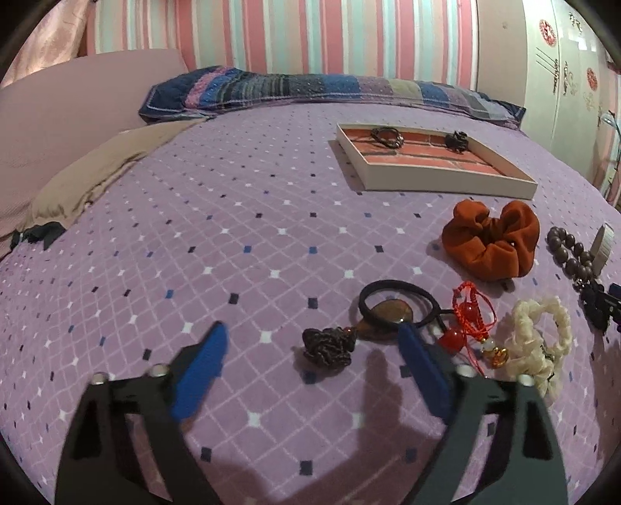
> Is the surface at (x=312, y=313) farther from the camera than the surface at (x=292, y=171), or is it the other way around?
the surface at (x=292, y=171)
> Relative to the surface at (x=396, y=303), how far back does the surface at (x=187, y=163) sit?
about 10.1 in
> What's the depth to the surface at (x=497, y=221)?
about 6.2 in
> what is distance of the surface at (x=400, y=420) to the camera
about 3.8 in
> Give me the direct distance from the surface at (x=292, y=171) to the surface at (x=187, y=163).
about 9.3 in
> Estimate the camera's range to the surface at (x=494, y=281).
about 6.1 in
